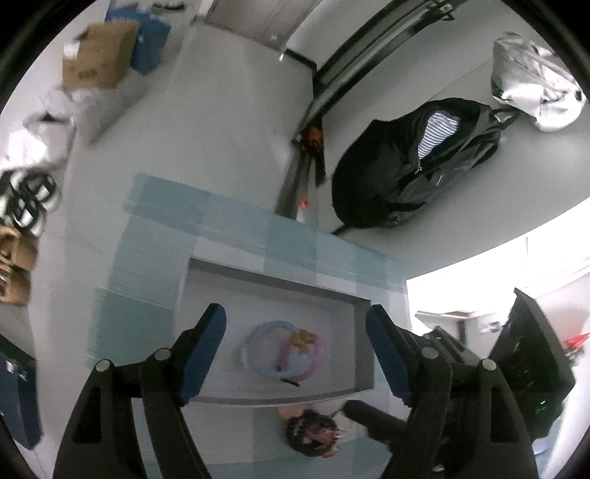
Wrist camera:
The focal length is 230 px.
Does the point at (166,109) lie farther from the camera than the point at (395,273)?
Yes
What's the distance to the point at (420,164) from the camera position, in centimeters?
Approximately 40 cm.
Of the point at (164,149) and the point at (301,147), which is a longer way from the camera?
That would be the point at (301,147).
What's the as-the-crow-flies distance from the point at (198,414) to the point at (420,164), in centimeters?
Close to 54 cm.
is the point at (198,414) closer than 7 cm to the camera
No
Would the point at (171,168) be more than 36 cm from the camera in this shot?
Yes
